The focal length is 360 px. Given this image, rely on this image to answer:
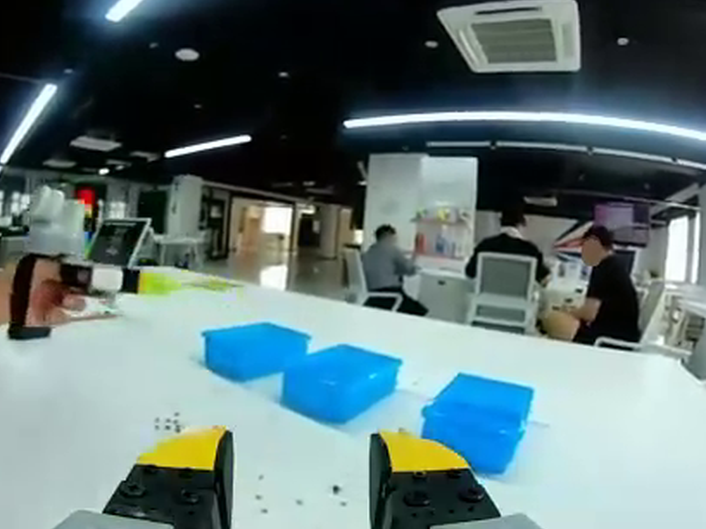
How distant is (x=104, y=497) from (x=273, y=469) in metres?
0.171

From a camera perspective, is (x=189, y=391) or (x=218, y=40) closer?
(x=189, y=391)

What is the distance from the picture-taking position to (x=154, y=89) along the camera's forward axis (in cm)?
334.0

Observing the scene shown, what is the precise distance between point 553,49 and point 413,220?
280.6 cm

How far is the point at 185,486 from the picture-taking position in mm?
66

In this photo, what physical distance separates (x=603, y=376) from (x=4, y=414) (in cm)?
105.6

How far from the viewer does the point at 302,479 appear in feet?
1.028

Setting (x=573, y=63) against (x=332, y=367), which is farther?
(x=573, y=63)

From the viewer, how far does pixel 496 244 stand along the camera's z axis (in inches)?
102.45

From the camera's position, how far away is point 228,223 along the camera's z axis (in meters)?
4.655

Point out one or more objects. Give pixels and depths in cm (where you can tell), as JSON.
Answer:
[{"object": "white bench", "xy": [637, 484]}, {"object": "resistors", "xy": [335, 490], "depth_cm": 30.3}]

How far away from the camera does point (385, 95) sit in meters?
3.587

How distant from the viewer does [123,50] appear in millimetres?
2506

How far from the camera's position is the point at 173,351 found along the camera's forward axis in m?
0.606

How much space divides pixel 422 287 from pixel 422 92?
1.954 meters

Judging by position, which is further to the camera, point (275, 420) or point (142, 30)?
point (142, 30)

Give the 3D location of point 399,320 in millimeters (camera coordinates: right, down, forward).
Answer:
(146, 172, 1118)

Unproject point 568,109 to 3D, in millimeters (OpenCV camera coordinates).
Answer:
(2345, -1591, 3131)
